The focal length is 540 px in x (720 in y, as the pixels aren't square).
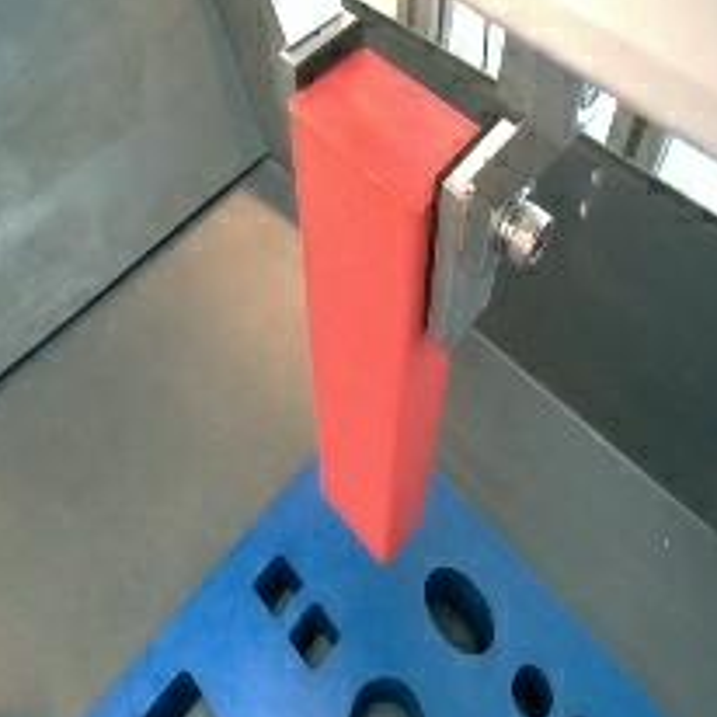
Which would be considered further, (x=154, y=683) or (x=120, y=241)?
(x=120, y=241)

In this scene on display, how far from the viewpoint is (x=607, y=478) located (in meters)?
0.42

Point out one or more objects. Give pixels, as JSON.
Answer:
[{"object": "block", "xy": [370, 321]}]

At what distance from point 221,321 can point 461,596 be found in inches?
10.92

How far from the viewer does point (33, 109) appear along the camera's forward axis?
47.8cm

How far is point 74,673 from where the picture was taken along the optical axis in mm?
357

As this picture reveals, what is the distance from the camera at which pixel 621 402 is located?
40.7 cm

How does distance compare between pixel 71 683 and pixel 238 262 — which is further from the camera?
pixel 238 262

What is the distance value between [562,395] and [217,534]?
11.27 inches

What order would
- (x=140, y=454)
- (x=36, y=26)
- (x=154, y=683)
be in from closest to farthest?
(x=154, y=683), (x=140, y=454), (x=36, y=26)

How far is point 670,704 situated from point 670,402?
5.87 inches

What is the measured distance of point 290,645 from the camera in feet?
1.04

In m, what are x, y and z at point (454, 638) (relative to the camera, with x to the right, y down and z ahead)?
(0.064, 0.140, 0.359)

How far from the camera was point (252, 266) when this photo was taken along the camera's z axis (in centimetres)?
52.5

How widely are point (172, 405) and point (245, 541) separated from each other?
0.484ft

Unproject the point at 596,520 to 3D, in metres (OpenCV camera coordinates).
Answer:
(0.178, 0.091, 0.403)

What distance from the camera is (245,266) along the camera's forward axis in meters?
0.53

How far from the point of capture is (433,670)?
309 millimetres
